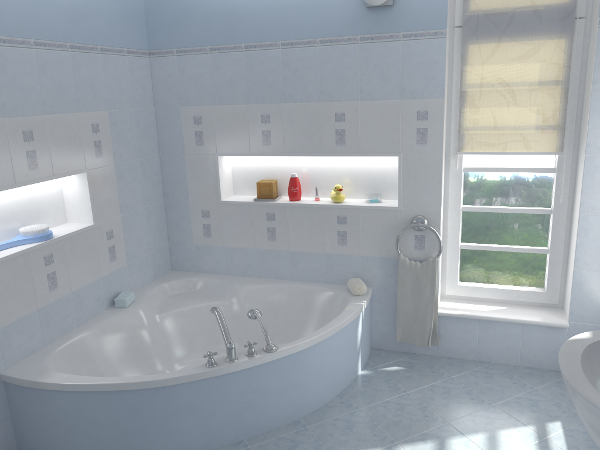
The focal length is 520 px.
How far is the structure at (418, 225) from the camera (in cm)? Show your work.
Opposite edges: (396, 241), (441, 241)
Real size ≈ 28.8 cm
Size in the image = 441 − 396 = 45 px
Depth = focal length × real size ÷ size in the image = 520 × 28.8 ÷ 45 = 332.8 cm
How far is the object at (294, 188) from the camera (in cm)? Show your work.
Opposite edges: (294, 173), (294, 201)
Real size ≈ 19.0 cm
Size in the image = 201 − 173 = 28 px
Depth = focal length × real size ÷ size in the image = 520 × 19.0 ÷ 28 = 352.9 cm
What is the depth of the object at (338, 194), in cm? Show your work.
Opposite edges: (337, 184), (338, 202)
Real size ≈ 12.5 cm
Size in the image = √((338 − 337)² + (202 − 184)²) = 18 px
Depth = focal length × real size ÷ size in the image = 520 × 12.5 ÷ 18 = 361.1 cm
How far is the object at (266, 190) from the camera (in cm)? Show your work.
Opposite edges: (256, 196), (280, 196)
Real size ≈ 16.2 cm
Size in the image = 280 − 256 = 24 px
Depth = focal length × real size ÷ size in the image = 520 × 16.2 ÷ 24 = 351.0 cm
